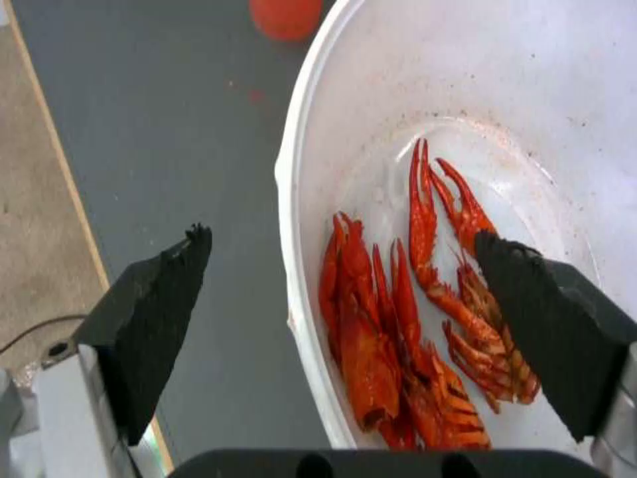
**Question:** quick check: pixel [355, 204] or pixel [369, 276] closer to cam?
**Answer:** pixel [369, 276]

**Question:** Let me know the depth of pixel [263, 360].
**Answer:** 7.5 inches

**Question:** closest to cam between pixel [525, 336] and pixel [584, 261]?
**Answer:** pixel [525, 336]

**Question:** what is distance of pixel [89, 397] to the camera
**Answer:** 2.4 inches

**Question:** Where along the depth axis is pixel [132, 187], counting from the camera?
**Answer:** 8.3 inches

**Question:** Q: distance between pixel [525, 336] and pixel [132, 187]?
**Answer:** 8.7 inches

